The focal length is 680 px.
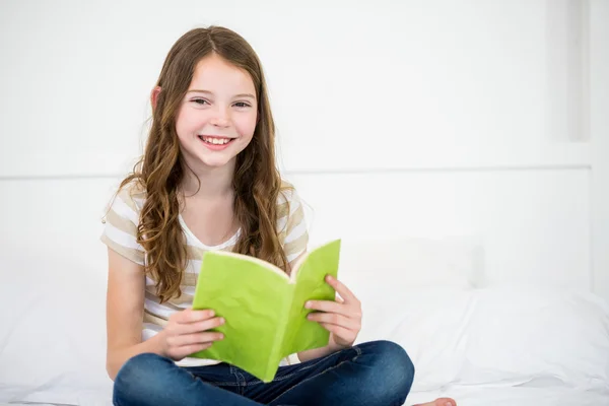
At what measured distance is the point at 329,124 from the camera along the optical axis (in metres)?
2.17

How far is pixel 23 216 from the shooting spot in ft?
6.68

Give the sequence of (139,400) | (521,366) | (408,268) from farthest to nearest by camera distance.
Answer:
(408,268) → (521,366) → (139,400)

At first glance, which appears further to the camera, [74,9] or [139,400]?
[74,9]

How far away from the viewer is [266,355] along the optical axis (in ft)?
3.37

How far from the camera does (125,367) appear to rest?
1.06 m

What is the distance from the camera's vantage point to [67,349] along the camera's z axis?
1613 millimetres

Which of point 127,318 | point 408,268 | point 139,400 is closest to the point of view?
point 139,400

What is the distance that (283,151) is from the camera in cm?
210

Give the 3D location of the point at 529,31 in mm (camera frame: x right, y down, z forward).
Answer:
(740, -563, 2236)

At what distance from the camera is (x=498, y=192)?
218 cm

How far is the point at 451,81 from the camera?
7.27 feet

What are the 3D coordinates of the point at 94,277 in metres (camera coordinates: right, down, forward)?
(-0.57, 0.20, 1.85)

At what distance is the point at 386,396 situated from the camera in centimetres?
116

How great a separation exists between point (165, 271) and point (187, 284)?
7 cm

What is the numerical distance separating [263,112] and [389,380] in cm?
63

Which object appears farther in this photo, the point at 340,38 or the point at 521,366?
the point at 340,38

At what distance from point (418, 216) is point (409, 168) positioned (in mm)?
156

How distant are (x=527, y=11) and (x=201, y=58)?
1337mm

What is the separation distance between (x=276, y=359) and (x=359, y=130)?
4.15 ft

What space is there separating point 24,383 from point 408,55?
147 cm

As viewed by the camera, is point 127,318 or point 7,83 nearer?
point 127,318

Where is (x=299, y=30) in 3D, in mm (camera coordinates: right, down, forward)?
(-15, -552, 2182)
